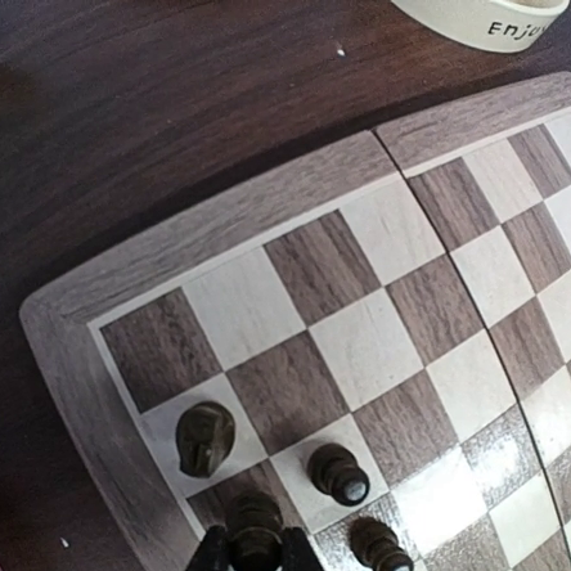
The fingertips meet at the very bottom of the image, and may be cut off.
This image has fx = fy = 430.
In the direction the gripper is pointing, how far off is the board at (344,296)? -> 3 in.
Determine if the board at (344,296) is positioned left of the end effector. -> No.
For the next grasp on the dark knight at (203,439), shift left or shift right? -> Left.
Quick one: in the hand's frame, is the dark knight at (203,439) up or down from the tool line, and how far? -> 1 in up.
